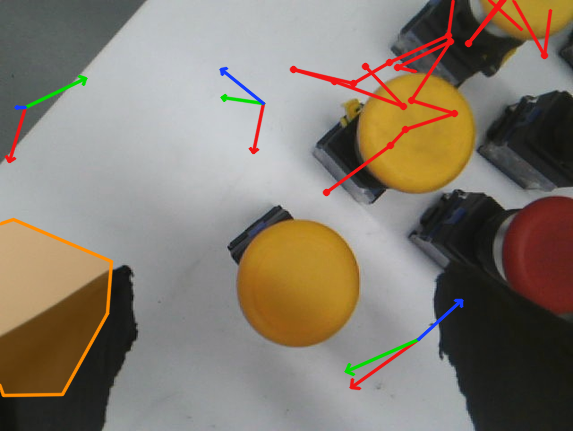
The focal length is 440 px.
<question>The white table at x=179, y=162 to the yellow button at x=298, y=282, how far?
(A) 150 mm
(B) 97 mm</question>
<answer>B</answer>
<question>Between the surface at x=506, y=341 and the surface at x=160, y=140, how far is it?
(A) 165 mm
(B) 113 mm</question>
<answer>A</answer>
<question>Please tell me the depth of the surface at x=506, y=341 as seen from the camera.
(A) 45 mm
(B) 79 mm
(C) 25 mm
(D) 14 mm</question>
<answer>B</answer>
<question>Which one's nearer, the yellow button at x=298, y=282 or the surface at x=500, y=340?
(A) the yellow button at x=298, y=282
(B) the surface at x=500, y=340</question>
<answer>B</answer>
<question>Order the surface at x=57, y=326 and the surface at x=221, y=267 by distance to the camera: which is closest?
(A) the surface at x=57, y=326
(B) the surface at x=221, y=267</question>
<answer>A</answer>
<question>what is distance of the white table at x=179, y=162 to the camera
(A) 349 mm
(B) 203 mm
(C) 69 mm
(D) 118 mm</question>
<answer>B</answer>
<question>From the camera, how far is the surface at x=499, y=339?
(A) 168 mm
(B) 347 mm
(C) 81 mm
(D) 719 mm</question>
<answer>C</answer>
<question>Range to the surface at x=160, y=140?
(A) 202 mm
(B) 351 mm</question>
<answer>A</answer>
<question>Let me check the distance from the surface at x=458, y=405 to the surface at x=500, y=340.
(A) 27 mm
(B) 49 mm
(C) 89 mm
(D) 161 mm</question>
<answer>D</answer>
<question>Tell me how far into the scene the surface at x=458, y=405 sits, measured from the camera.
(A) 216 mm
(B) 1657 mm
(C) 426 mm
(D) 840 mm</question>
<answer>A</answer>
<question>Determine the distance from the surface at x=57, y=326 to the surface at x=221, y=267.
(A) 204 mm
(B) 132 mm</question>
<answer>B</answer>
